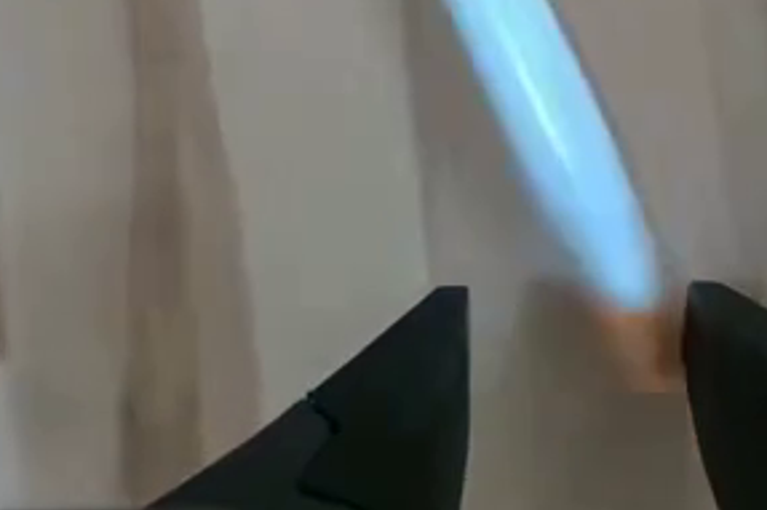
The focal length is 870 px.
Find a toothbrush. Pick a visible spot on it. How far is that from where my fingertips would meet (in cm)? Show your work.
Where the fingertips would meet: pixel (594, 330), depth: about 10.9 cm
Toothbrush: pixel (506, 20), depth: about 12.6 cm
Forward = object depth - fingertip depth = 12.6 - 10.9 = 1.7 cm
Right of the fingertips: about -1.1 cm
Down from the fingertips: about -4.2 cm
Straight-line distance = sqrt(forward^2 + right^2 + down^2) = sqrt(1.7^2 + (-1.1)^2 + (-4.2)^2) = 4.7 cm
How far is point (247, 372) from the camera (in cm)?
14.2
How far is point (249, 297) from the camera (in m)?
0.143
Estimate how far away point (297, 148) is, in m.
0.141
